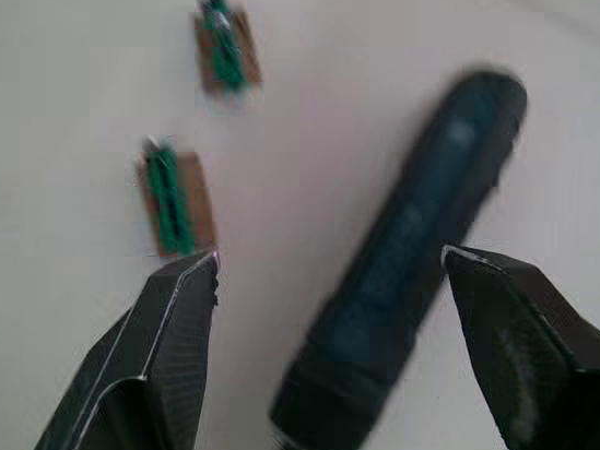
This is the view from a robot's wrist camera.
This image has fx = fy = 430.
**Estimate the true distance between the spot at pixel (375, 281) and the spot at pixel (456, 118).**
~0.070 m

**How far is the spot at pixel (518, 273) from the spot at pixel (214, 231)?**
~0.129 m

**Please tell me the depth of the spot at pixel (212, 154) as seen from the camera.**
~0.189 m

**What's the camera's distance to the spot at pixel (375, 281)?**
~0.148 m

